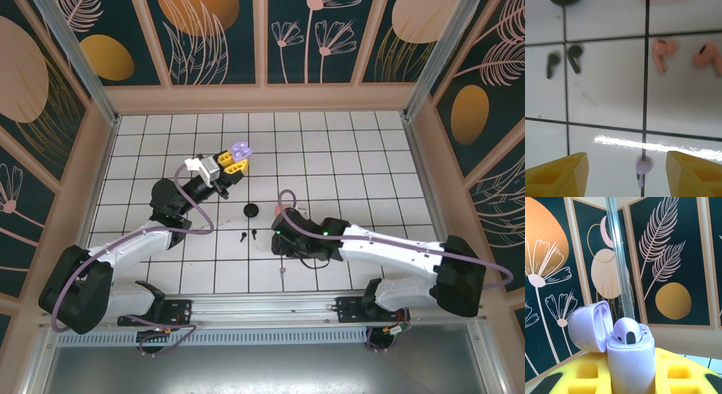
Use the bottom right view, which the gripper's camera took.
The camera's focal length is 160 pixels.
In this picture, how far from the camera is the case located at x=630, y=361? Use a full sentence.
The distance from the camera to the case located at x=630, y=361 is 6.0 centimeters.
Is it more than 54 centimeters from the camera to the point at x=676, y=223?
Yes.
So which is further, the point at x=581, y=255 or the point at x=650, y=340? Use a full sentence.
Of the pair the point at x=581, y=255 and the point at x=650, y=340, the one farther out is the point at x=581, y=255.
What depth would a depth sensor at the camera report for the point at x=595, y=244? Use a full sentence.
From the lens, the point at x=595, y=244 is about 76.6 centimeters away.
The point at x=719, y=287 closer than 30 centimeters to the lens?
No.
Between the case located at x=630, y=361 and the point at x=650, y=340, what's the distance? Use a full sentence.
Taking depth into account, the case located at x=630, y=361 and the point at x=650, y=340 are 1.2 centimeters apart.
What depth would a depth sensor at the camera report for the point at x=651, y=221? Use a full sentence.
The image puts the point at x=651, y=221 at a depth of 74.6 centimeters.
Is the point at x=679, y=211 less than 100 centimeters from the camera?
Yes.
